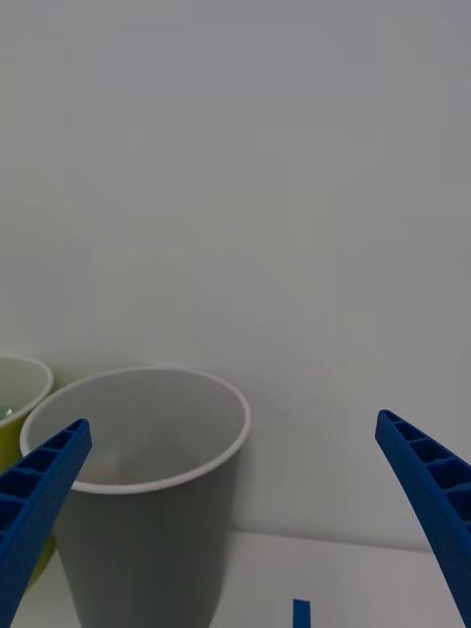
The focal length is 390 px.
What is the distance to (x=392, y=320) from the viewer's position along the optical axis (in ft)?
1.356

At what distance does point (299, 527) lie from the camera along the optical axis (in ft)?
1.682

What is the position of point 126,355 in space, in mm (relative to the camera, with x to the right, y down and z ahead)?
(-127, 47, 467)

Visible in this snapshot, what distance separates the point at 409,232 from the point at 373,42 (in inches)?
6.83

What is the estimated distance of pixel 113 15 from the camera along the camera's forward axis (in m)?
0.362

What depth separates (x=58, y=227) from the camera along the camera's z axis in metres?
0.430

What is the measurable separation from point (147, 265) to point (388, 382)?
300mm

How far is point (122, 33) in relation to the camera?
0.365m

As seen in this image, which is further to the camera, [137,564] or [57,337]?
[57,337]

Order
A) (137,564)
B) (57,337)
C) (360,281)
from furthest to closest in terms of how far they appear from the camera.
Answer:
(57,337), (360,281), (137,564)

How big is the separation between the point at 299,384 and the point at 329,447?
94 mm

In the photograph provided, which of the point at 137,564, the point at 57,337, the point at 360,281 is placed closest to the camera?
the point at 137,564

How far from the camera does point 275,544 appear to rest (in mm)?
502

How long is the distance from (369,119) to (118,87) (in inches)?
9.72

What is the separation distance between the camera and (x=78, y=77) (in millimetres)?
384

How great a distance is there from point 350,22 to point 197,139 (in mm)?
169

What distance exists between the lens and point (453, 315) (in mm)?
403

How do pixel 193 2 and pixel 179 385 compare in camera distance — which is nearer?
pixel 193 2

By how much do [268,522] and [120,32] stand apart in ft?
1.939

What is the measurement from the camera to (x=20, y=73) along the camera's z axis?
15.39 inches

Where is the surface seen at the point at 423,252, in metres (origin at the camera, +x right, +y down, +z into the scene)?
(0.194, -0.065, 0.388)

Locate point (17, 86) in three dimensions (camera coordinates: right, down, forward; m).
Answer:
(-0.222, -0.239, 0.395)

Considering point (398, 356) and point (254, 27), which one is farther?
point (398, 356)
